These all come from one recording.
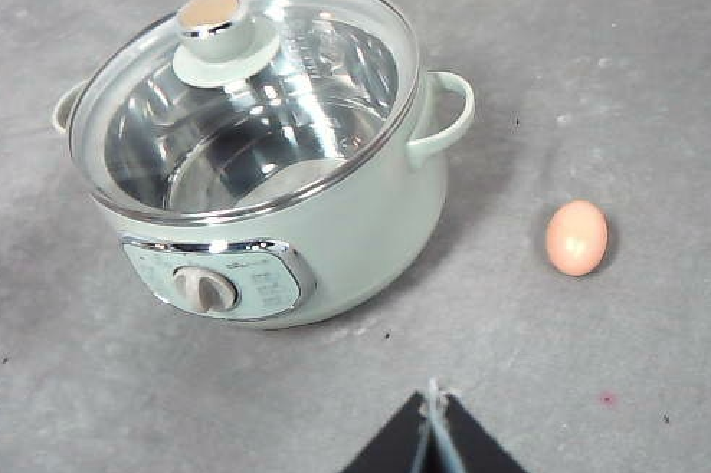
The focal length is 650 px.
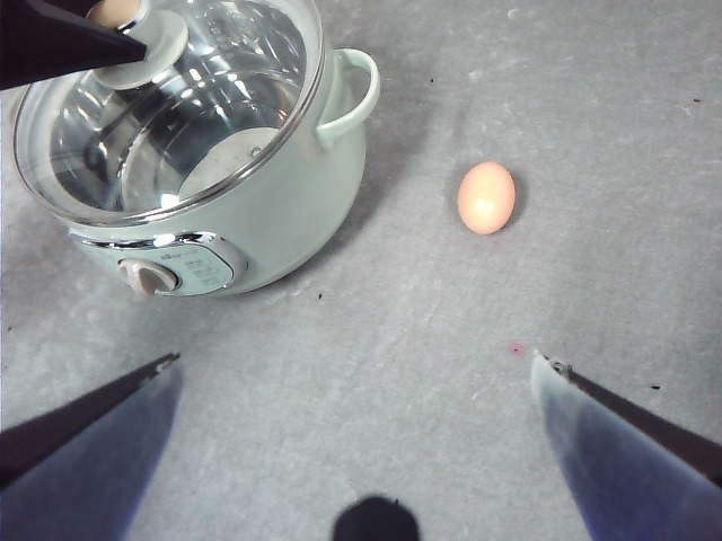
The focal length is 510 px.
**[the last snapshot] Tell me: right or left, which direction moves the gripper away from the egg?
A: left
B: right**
A: left

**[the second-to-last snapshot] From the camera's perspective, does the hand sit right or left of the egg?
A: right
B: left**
B: left

